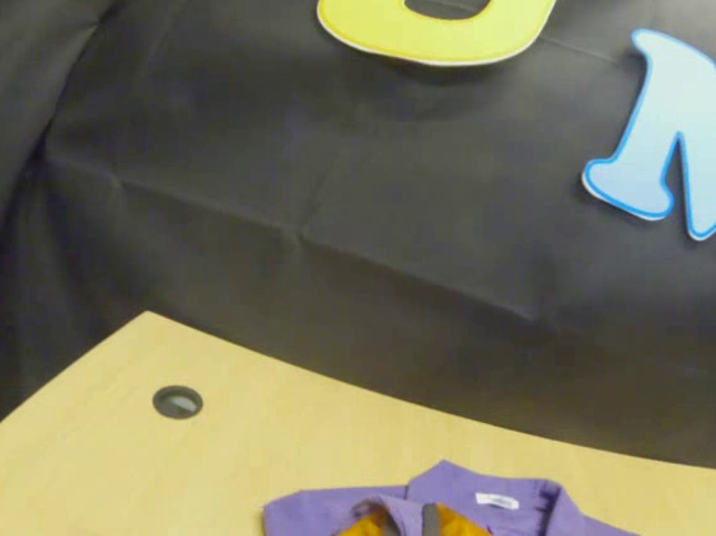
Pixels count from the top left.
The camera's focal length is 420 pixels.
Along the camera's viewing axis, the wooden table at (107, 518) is 24.1 cm out.
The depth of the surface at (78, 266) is 68.2 cm.
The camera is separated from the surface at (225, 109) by 53.7 cm.
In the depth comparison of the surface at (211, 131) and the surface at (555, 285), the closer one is the surface at (555, 285).
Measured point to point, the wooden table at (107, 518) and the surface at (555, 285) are 57.8 cm apart.
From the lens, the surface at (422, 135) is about 48.6 cm away.
